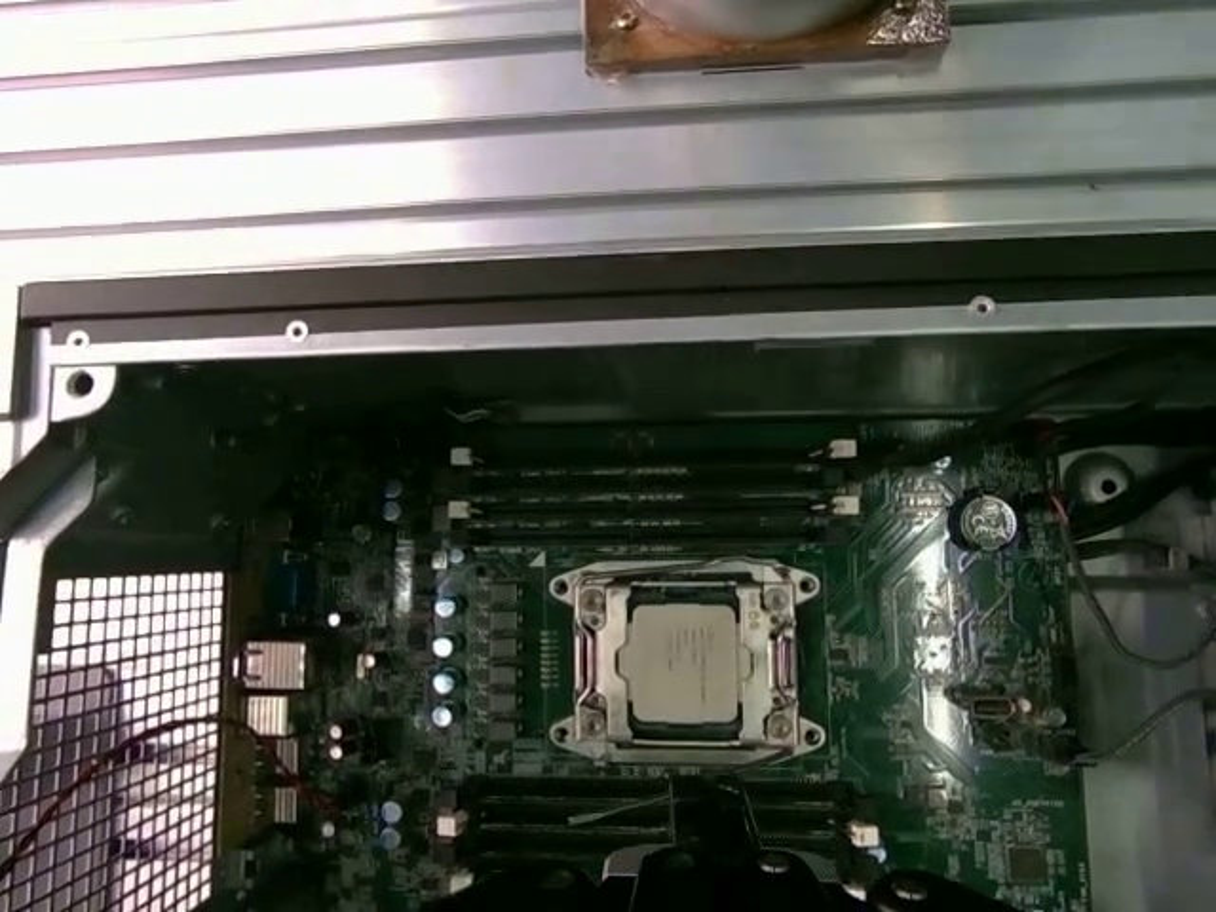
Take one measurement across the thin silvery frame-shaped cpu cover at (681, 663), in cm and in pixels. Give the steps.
Real span ≈ 8.3 cm
Endpoints: (575, 664), (797, 662)
Span in the image = √((797 - 575)² + (664 - 662)²) = 222 px
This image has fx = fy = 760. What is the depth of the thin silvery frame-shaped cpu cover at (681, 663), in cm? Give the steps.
Distance from the camera = focal length · real span / span in the image = 760 · 8.3 / 222 = 28.4 cm
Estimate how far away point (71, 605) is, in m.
0.20
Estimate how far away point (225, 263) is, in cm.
34.8
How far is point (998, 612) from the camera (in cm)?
27.9
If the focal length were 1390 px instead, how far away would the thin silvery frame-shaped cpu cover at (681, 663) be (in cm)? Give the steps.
Distance from the camera = focal length · real span / span in the image = 1390 · 8.3 / 222 = 52.0 cm
